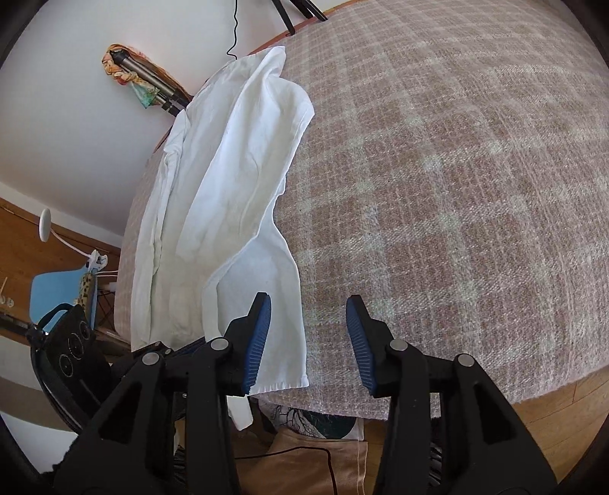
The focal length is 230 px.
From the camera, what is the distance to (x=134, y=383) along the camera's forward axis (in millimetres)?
53

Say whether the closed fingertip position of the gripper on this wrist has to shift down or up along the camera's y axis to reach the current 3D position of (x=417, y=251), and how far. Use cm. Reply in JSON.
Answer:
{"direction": "up", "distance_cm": 3.0}

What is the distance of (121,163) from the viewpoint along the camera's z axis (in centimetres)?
74.6

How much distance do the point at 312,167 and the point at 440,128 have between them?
0.102m

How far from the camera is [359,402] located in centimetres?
11.1

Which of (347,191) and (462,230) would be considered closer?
(462,230)

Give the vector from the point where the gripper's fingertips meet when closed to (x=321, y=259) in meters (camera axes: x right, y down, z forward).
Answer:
(0.009, -0.024, 0.023)

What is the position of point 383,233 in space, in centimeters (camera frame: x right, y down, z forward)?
(4.6, -0.4, 13.5)

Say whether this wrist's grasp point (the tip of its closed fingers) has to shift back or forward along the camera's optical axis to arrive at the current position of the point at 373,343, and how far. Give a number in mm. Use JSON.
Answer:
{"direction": "back", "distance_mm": 51}

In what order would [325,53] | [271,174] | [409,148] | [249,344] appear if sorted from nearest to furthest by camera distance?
[249,344], [409,148], [271,174], [325,53]

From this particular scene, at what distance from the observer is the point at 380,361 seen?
7.0 cm

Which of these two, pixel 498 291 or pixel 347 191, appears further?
pixel 347 191

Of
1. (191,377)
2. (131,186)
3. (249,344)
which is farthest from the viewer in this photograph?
(131,186)

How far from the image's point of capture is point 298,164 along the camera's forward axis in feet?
0.623

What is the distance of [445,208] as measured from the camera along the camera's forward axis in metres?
0.117

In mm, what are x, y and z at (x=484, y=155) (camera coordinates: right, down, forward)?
(111, -53, 108)

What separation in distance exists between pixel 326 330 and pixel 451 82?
0.211 m

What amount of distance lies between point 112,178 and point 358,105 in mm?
1186

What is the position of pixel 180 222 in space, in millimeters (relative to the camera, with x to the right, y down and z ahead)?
(-164, -23, 279)

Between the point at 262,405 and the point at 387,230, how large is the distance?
53.7 cm

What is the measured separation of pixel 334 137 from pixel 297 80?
5.25 inches

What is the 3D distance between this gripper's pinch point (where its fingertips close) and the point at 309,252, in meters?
0.041

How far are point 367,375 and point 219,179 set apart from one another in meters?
0.227

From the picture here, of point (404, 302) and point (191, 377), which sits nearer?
point (191, 377)

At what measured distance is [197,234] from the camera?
22.4 cm

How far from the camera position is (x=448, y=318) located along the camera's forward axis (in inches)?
3.96

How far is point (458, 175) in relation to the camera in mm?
117
